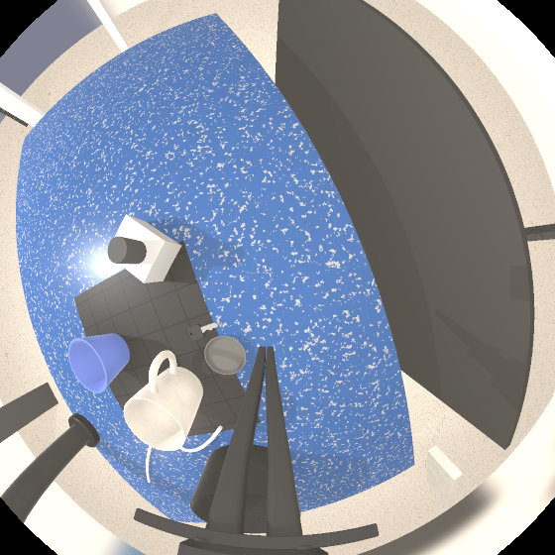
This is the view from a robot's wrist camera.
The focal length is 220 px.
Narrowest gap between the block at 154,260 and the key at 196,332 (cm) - 7 cm
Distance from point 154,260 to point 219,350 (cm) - 15 cm
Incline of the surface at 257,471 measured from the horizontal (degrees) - 87°
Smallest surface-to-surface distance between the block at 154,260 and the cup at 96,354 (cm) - 11 cm
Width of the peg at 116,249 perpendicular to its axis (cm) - 3 cm
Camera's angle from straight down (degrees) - 3°
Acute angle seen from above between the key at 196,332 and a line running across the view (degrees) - 20°
